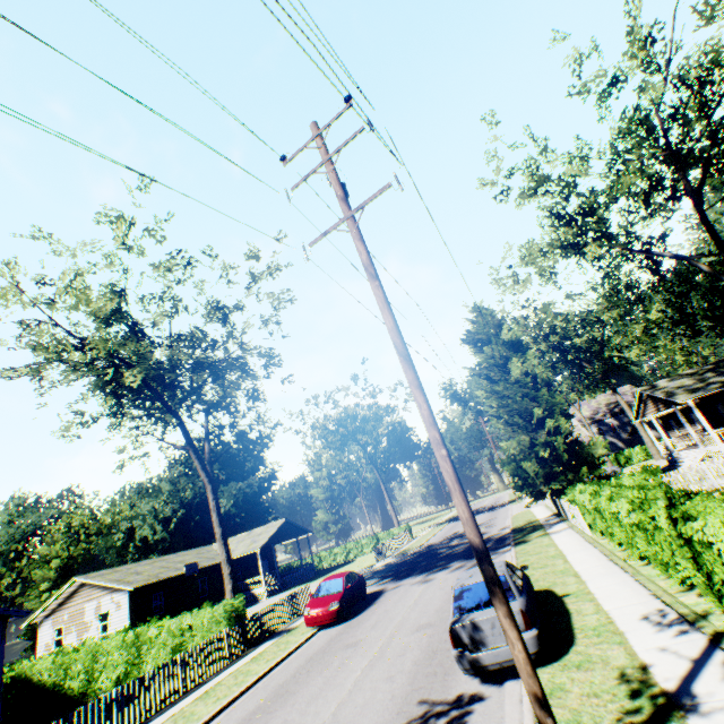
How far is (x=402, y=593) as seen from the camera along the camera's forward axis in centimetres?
1775

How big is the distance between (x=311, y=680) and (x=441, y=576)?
990 cm

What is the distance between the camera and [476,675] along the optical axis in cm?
774

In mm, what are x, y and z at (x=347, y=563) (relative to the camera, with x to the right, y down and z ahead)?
(-1642, 23446, 42031)

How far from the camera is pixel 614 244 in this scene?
26.2 meters

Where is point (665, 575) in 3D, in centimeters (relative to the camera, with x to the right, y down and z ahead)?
(804, 564, 958)

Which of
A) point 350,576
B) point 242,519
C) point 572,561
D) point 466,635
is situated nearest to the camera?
point 466,635

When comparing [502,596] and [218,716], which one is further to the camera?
[218,716]

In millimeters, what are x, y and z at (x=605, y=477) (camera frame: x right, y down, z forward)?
(15815, 7522, 23484)

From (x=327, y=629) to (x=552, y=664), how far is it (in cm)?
1173

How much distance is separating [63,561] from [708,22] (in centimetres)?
10416

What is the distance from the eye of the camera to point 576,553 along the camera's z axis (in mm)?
14039

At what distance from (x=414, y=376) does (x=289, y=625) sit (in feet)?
63.1

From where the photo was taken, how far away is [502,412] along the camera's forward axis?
25562 mm

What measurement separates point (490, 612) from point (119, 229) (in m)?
20.3

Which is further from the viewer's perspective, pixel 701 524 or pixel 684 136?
pixel 684 136

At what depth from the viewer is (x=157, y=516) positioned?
165 feet

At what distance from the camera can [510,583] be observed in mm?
8180

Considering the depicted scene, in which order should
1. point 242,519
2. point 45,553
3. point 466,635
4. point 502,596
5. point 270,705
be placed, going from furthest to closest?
point 45,553 → point 242,519 → point 270,705 → point 466,635 → point 502,596

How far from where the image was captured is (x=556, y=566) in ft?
43.6

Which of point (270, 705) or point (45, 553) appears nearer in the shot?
point (270, 705)

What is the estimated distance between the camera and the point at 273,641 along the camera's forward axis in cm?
1628

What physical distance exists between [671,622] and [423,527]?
5809cm
